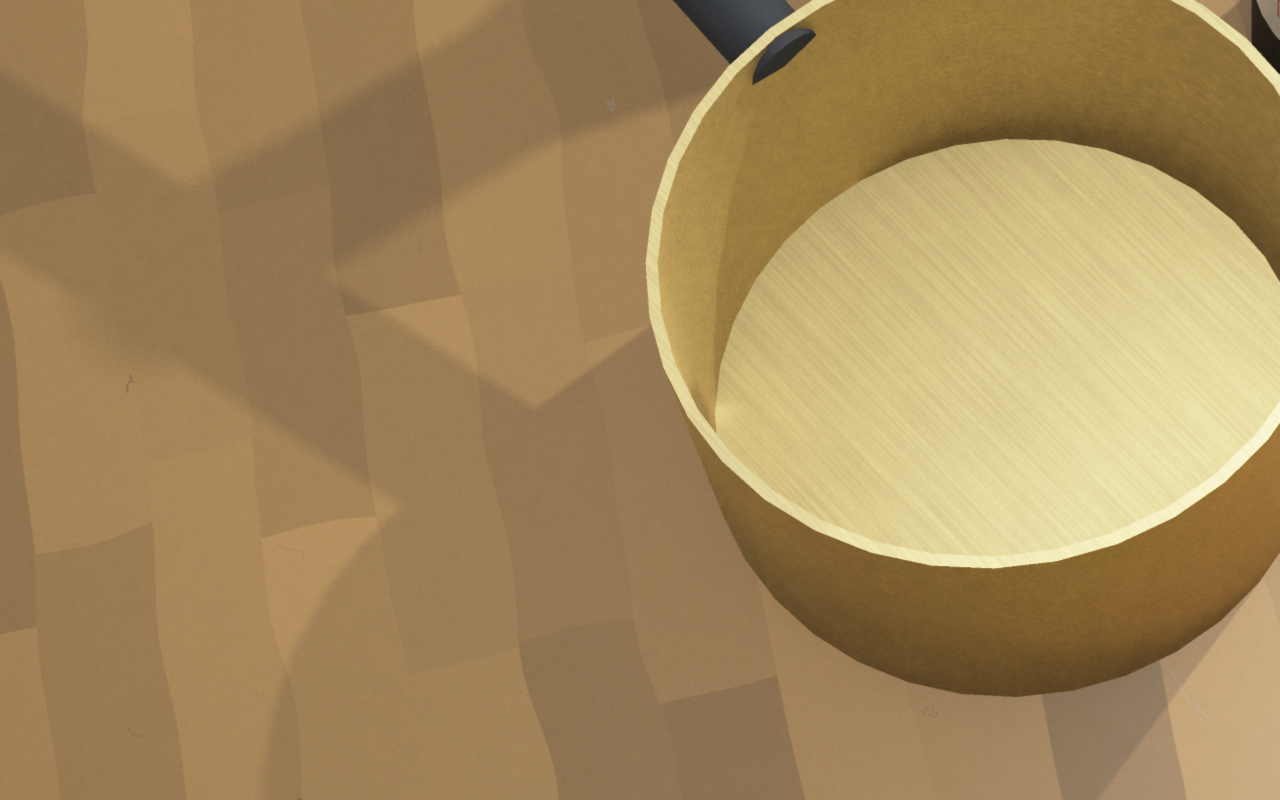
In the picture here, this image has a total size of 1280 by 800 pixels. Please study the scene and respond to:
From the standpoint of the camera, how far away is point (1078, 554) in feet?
2.921

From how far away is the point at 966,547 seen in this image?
39.12 inches

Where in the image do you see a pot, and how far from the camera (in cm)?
(982, 325), 102.0 cm

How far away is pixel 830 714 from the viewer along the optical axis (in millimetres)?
984

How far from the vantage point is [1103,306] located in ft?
3.336

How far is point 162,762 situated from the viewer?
1006mm

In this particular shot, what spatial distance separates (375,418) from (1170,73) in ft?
0.775

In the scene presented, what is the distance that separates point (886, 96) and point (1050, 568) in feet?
0.563

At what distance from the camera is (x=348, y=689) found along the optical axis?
1.007 meters

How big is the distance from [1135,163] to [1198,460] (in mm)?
90

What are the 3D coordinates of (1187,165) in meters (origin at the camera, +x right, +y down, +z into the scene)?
(0.147, -0.063, 1.018)

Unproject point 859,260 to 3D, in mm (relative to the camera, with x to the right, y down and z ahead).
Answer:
(60, -38, 1033)

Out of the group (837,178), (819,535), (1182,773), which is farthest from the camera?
(837,178)

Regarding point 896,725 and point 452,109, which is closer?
point 896,725

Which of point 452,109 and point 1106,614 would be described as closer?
point 1106,614

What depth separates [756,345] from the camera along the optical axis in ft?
3.370

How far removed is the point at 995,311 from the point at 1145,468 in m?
0.062

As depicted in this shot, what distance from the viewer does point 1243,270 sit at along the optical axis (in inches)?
39.97
